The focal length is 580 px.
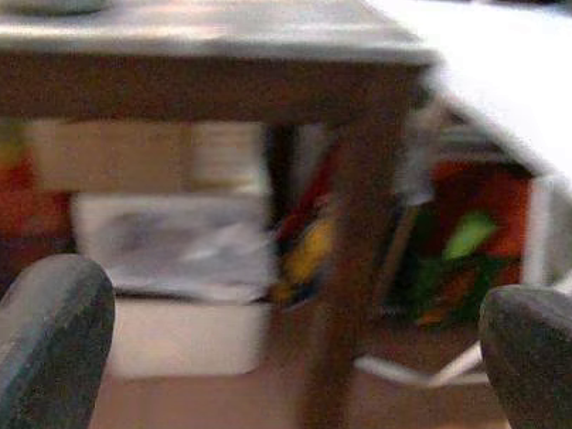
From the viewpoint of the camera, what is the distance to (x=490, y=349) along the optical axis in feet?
0.329

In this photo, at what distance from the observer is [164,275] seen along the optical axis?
97.5cm

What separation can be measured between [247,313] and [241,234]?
15.0 cm

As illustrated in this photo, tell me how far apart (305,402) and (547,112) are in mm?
635

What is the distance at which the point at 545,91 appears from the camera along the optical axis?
0.497 metres

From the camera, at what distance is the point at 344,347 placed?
85.6cm

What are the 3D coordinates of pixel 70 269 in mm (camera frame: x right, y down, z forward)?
(-35, 9, 90)

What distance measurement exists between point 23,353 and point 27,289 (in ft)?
0.061

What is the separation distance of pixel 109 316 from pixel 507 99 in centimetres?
46.9

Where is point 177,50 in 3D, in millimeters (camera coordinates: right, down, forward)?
(-107, -161, 573)

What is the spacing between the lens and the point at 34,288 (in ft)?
0.274

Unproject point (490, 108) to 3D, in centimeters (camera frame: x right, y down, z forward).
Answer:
(18.2, -9.4, 52.8)

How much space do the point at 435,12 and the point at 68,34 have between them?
0.499 m

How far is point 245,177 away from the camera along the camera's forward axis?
1218 mm

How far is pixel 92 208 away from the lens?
1130mm

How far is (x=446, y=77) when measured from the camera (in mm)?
607

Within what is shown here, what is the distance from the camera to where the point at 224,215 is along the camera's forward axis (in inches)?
44.63
